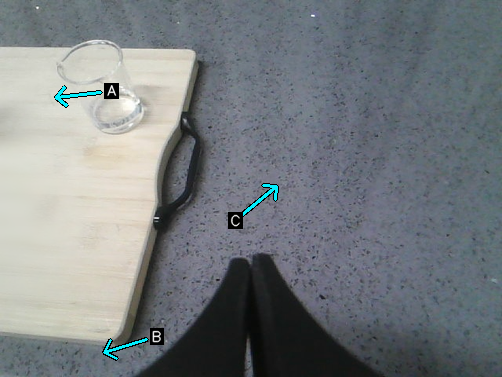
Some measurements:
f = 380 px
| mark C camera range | 30.9 cm |
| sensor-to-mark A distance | 35.9 cm |
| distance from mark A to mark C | 22.3 cm |
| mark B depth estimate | 24.5 cm |
